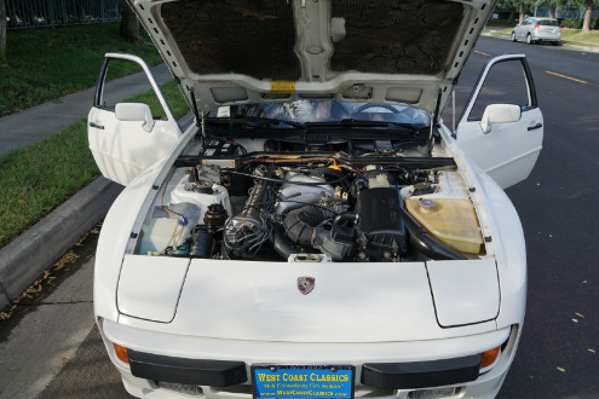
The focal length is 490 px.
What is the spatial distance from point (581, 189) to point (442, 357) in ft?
14.2

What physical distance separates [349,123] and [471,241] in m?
1.51

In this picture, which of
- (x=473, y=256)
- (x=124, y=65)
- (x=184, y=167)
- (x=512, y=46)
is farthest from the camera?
(x=512, y=46)

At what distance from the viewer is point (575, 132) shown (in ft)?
25.1

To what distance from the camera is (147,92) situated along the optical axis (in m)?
9.19

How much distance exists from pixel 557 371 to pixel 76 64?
11.6 meters

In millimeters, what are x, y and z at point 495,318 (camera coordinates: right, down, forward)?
(829, 503, 2062)

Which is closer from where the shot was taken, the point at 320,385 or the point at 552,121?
the point at 320,385

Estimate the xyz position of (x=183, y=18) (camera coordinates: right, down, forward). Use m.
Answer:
(-0.71, -1.11, 2.99)

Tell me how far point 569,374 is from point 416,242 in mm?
1218

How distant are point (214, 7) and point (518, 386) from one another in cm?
276

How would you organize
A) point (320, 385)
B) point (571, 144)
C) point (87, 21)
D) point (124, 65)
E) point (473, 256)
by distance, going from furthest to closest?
point (87, 21) > point (124, 65) > point (571, 144) > point (473, 256) > point (320, 385)

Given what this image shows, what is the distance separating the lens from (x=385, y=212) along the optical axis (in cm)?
258

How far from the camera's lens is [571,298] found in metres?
3.44

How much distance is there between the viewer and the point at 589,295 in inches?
137

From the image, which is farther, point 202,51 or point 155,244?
point 202,51

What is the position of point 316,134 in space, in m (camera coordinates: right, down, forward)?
(0.13, -0.48, 3.60)

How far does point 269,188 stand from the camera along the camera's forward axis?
10.3 feet

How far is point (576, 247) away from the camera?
4.15 m

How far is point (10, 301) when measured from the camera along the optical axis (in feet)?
11.3

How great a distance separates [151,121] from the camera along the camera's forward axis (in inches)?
150

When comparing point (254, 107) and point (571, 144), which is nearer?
point (254, 107)

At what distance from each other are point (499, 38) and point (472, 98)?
3524 centimetres
